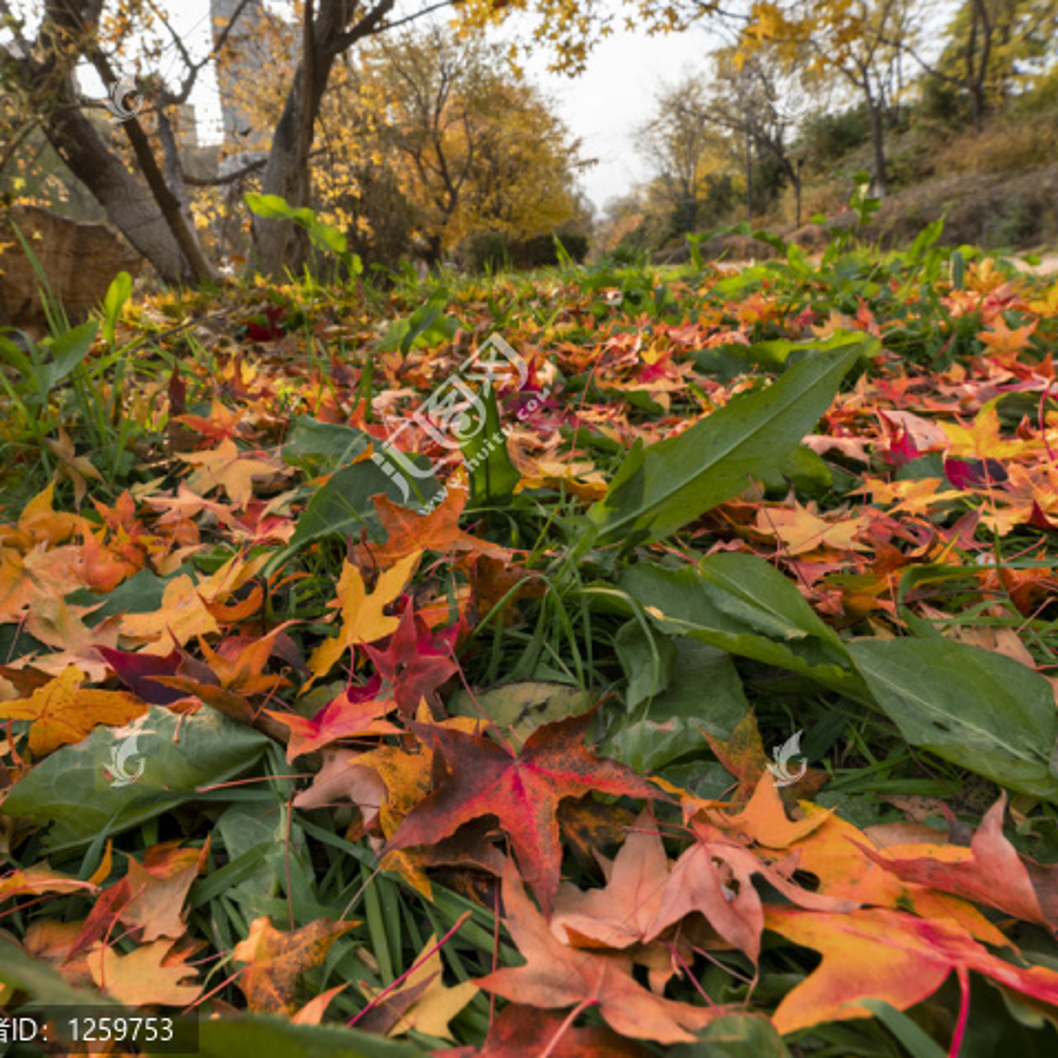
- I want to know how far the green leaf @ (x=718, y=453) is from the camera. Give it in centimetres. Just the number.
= 29.8
